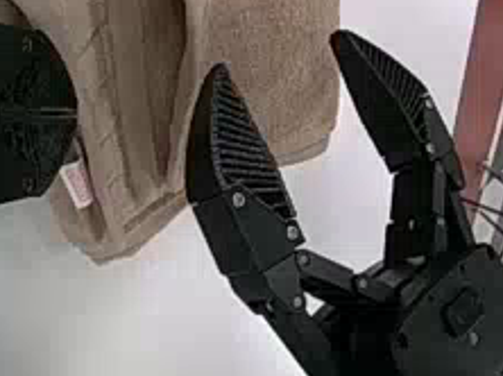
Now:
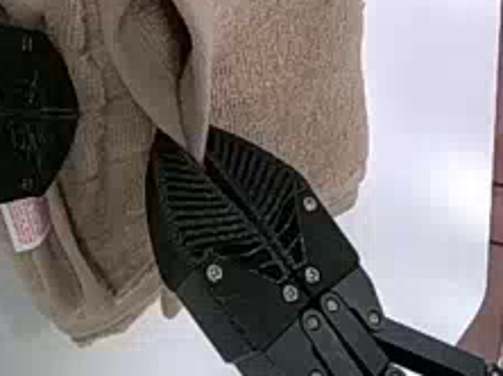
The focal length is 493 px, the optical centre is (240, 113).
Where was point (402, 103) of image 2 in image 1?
[364, 151]
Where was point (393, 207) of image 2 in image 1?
[345, 232]
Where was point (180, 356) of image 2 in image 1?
[158, 335]
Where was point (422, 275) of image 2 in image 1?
hidden
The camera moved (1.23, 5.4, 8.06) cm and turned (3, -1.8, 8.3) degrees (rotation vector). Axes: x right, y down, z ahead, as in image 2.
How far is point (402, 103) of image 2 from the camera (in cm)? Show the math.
Match in image 1: (364, 151)
Lens distortion: small
Without the rotation = (364, 151) rotated by (-3, 1.8, -8.3) degrees = (387, 158)
Disparity in y = 158 − 103 = 55 px
Pixels from centre = 158 − 113 = 45 px
Depth = (focal length × move down − pixels from centre × move ahead) ÷ disparity = (493 × 5.4 − 45 × 8.06) ÷ 55 = (2662.2 − 362.7) ÷ 55 = 2299.5 ÷ 55 = 41.8 cm
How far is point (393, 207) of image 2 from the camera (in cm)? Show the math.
Match in image 1: (345, 232)
Lens distortion: small
Without the rotation = (345, 232) rotated by (-3, 1.8, -8.3) degrees = (381, 243)
Disparity in y = 243 − 207 = 36 px
Pixels from centre = 243 − 113 = 130 px
Depth = (focal length × move down − pixels from centre × move ahead) ÷ disparity = (493 × 5.4 − 130 × 8.06) ÷ 36 = (2662.2 − 1047.8) ÷ 36 = 1614.4 ÷ 36 = 44.8 cm
